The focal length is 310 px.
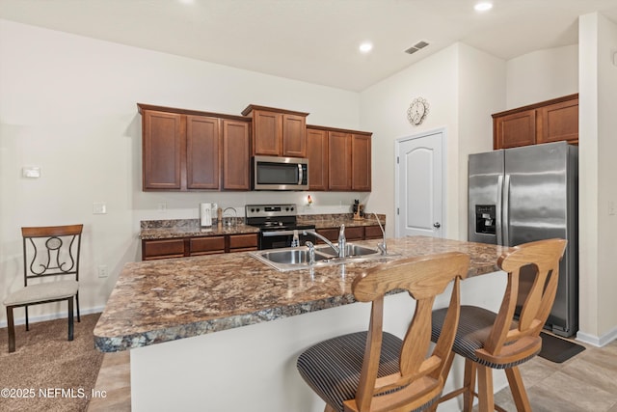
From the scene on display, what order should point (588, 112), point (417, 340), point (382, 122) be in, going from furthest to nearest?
point (382, 122), point (588, 112), point (417, 340)

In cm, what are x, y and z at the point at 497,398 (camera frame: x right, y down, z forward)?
(122, 124, 199)

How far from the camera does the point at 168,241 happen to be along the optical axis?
10.6ft

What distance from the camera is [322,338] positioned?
4.33 ft

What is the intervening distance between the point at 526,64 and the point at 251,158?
3.66m

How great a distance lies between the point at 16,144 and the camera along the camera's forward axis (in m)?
3.15

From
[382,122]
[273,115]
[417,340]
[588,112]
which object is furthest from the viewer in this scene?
[382,122]

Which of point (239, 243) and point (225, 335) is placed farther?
point (239, 243)

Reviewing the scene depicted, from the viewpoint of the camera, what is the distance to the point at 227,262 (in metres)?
1.67

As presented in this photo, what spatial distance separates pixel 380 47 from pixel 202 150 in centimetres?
244

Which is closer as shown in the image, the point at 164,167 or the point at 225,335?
the point at 225,335

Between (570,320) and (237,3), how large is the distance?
4.23m

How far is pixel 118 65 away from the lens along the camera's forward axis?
357cm

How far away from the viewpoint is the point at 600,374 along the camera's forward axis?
226 cm

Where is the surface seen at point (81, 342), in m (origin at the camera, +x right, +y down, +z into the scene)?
(-2.04, 1.22, 2.76)

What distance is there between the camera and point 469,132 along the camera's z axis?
3.62 m

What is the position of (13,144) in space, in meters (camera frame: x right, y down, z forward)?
(-3.01, -0.63, 3.14)

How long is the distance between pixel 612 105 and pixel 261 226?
3.86 m

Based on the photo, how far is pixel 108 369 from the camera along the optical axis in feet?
7.48

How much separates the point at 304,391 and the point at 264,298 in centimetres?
52

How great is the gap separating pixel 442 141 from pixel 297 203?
7.10 feet

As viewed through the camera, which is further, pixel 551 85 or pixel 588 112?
pixel 551 85

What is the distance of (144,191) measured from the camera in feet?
11.9
